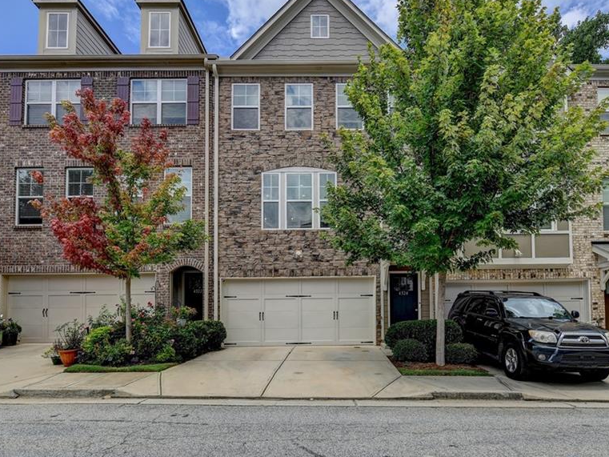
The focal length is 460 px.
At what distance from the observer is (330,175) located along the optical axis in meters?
15.2

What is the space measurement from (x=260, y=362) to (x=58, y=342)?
495 centimetres

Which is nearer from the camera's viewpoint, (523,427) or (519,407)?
(523,427)

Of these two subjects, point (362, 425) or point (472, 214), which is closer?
point (362, 425)

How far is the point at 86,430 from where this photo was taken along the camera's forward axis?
6096mm

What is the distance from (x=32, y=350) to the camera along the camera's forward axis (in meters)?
13.2

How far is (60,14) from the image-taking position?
15.9 m

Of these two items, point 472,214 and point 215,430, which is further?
point 472,214

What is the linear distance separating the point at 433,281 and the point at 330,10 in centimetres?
990

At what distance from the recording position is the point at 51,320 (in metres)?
15.0

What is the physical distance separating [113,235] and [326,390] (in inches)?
230

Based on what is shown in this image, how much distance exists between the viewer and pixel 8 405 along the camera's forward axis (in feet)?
25.2

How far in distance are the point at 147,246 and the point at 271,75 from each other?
786cm

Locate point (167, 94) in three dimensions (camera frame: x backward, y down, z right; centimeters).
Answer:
(-1553, -455, -464)

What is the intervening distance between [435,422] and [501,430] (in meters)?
0.85

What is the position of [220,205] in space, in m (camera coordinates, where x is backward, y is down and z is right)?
(-15.00, -0.76, -2.75)

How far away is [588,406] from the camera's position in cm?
765

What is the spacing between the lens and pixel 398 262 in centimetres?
994

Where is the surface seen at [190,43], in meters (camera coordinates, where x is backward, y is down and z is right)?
(-17.66, -7.10, -4.40)

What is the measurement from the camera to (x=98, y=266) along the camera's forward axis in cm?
1061

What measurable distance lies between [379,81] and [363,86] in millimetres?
416

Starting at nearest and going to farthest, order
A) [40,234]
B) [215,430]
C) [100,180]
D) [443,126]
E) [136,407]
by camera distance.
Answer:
[215,430] < [136,407] < [443,126] < [100,180] < [40,234]

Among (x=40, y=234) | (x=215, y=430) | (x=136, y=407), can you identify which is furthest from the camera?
(x=40, y=234)
